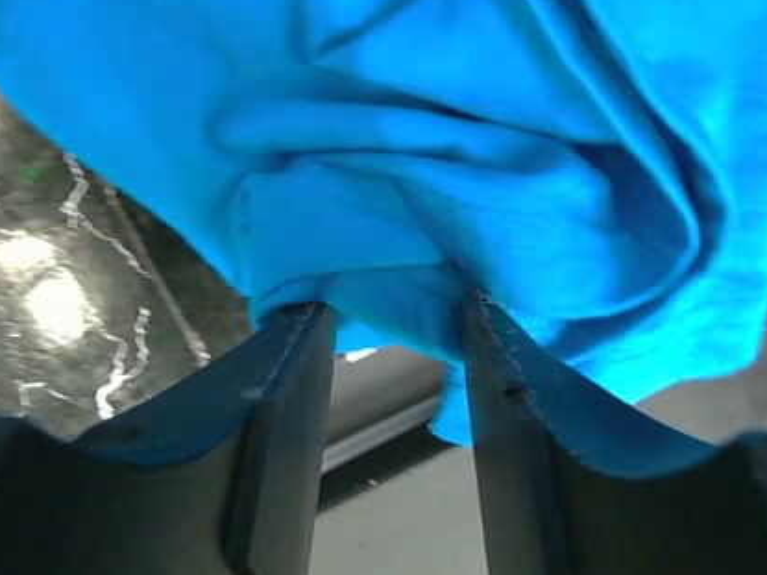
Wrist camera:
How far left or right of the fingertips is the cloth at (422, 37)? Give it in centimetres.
right by 0.5
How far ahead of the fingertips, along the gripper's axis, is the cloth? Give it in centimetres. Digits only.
3.2
